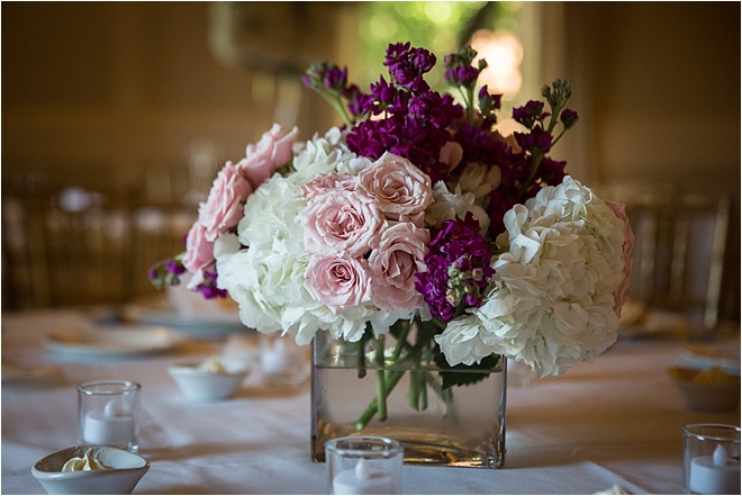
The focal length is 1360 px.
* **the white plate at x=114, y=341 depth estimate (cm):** 157.3
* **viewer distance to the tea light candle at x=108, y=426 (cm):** 113.8
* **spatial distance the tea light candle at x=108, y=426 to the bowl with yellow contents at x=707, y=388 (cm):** 55.3
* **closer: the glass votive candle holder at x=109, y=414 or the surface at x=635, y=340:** glass votive candle holder at x=109, y=414
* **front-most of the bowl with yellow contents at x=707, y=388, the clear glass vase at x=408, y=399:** clear glass vase
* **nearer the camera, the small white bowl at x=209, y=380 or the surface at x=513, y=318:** surface at x=513, y=318
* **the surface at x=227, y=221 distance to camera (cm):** 109.4
